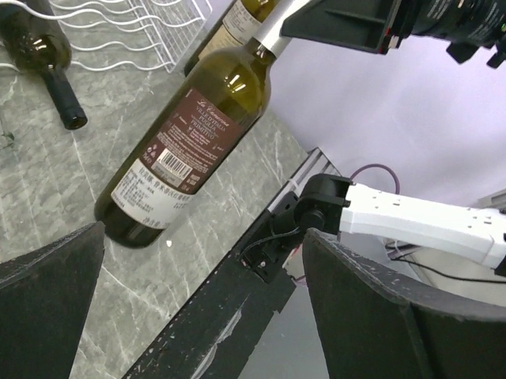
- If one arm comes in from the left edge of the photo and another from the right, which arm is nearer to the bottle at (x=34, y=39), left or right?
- left
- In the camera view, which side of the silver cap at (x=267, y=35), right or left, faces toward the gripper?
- left
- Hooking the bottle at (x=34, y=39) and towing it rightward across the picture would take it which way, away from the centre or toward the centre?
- toward the centre
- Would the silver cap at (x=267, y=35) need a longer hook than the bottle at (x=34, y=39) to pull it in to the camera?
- no
